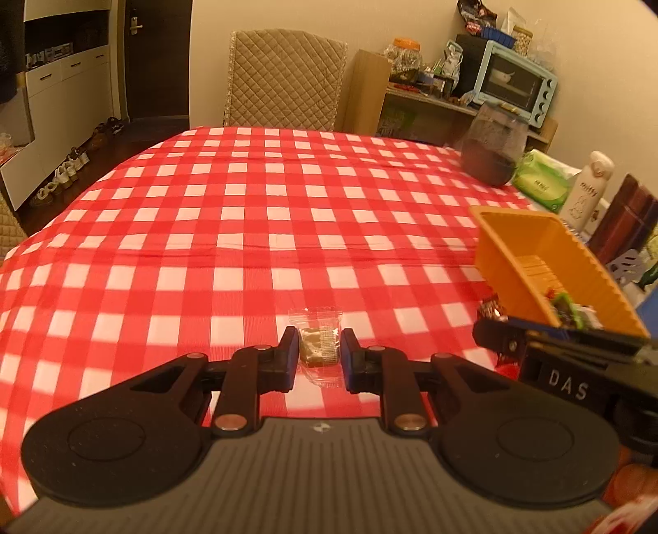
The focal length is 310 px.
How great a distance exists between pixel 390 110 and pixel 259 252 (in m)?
1.263

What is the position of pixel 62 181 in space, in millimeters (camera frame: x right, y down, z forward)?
(-1747, -525, 1482)

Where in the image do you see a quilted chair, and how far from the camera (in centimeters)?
(284, 78), 97.3 centimeters

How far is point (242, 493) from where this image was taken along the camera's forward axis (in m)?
0.039

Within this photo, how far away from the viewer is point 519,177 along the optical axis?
56.9 cm

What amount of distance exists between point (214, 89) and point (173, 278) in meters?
1.208

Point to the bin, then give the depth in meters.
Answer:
[531,242], 0.372 meters

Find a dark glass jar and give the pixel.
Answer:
(492, 152)

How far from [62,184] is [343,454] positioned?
2.337m

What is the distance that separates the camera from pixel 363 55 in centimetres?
103.0

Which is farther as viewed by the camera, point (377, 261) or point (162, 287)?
point (377, 261)

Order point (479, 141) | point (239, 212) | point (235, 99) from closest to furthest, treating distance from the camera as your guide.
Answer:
point (239, 212)
point (479, 141)
point (235, 99)

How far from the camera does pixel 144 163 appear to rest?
41.1cm

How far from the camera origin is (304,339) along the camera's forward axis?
0.448ft

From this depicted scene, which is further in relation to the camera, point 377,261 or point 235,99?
point 235,99

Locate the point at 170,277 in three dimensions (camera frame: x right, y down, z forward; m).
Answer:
(-0.141, 0.017, 0.264)

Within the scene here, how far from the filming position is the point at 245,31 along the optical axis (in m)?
0.829

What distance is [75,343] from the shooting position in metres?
0.193

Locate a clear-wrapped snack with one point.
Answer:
(316, 345)

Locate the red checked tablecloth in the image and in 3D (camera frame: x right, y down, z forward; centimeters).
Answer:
[255,214], at (-7.6, -5.3, 35.5)

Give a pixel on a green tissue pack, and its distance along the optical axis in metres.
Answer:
(539, 181), 0.545 metres

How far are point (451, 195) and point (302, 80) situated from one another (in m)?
0.806

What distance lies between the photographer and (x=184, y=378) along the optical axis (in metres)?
0.077
